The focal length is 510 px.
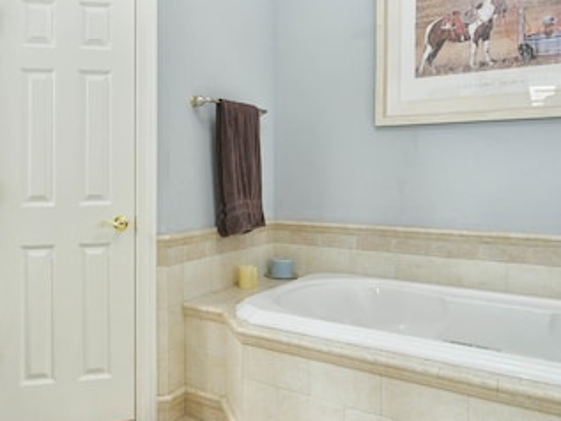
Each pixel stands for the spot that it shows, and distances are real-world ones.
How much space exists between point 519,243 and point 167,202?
1.69m

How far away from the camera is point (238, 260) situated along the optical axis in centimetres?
293

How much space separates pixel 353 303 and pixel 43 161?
5.70ft

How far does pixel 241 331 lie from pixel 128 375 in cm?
66

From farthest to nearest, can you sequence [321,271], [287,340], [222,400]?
[321,271]
[222,400]
[287,340]

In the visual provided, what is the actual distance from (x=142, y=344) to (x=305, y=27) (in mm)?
2055

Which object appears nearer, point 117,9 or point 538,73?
point 117,9

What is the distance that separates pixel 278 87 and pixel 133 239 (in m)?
1.44

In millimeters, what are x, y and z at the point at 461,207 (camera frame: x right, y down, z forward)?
(880, -30, 2879)

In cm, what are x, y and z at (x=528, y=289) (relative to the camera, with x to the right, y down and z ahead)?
(111, 35, 275)

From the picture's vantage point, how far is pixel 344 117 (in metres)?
3.08

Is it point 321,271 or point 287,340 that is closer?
point 287,340

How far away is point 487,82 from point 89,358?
7.68ft

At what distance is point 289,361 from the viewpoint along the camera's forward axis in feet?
6.78

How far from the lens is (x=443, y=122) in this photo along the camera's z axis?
2.85 m

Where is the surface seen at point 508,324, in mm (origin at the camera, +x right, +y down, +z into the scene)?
(989, 501, 2658)

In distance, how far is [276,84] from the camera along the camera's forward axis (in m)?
3.22

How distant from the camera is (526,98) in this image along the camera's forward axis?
268cm

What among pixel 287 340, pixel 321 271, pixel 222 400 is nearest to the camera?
pixel 287 340

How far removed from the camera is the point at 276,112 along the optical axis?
3.24 meters

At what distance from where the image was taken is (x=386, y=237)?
3.01m

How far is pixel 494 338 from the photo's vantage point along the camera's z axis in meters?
2.69
